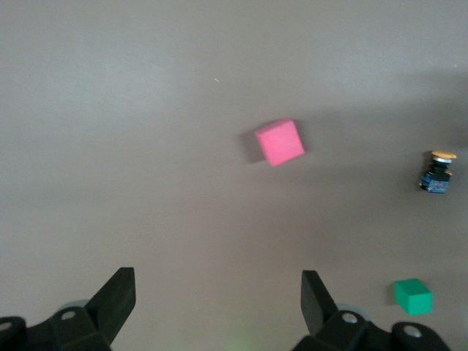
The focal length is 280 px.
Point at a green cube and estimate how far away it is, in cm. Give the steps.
Position in the image: (413, 296)
Edge pixels: (395, 299), (431, 294)
Apparent span = √((431 − 395)² + (299 − 294)²) = 36 px
Actual span ≈ 7.2 cm
Distance = focal length × actual span / apparent span = 280 × 7.2 / 36 = 56.0 cm
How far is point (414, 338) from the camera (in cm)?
9.1
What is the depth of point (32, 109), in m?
0.495
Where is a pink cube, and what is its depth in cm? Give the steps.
Position in the image: (278, 138)
Edge pixels: (262, 148), (297, 134)
Apparent span = √((297 − 262)² + (148 − 134)²) = 38 px
Actual span ≈ 6.3 cm
Distance = focal length × actual span / apparent span = 280 × 6.3 / 38 = 46.4 cm
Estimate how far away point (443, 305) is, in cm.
65.2
